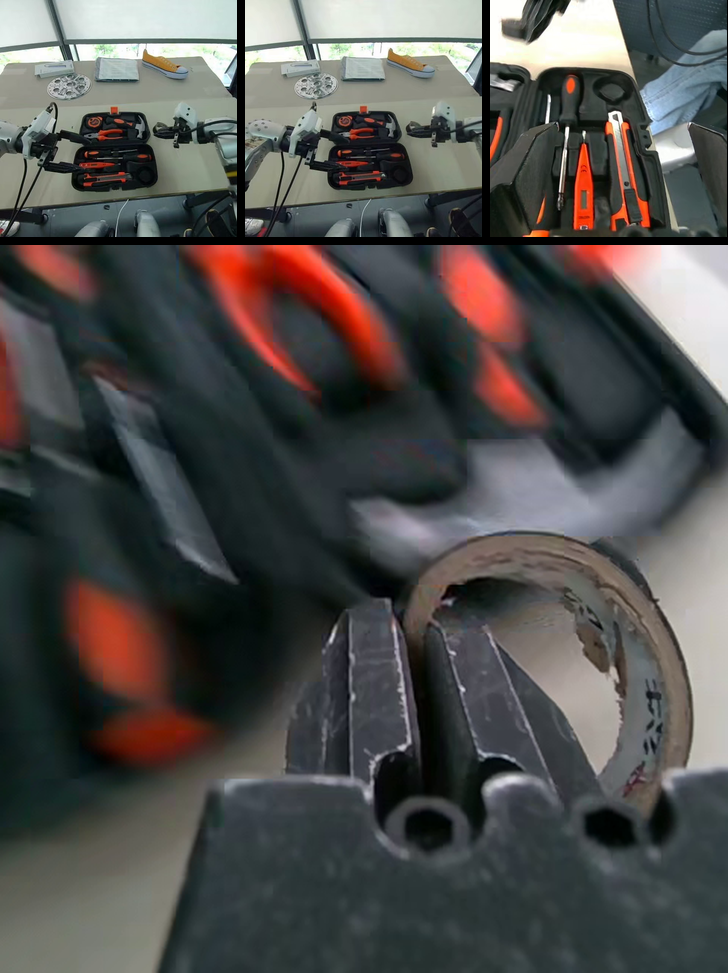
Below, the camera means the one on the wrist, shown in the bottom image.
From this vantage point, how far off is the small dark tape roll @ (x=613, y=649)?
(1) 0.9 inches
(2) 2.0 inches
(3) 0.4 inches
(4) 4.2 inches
4

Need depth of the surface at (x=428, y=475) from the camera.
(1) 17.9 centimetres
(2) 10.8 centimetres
1

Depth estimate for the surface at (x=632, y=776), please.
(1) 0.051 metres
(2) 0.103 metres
2

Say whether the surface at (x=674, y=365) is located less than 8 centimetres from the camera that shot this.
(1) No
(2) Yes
1

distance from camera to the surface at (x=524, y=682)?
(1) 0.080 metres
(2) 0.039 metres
1

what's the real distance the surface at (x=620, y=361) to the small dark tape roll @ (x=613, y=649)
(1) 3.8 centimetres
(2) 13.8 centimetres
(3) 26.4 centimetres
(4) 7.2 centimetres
2

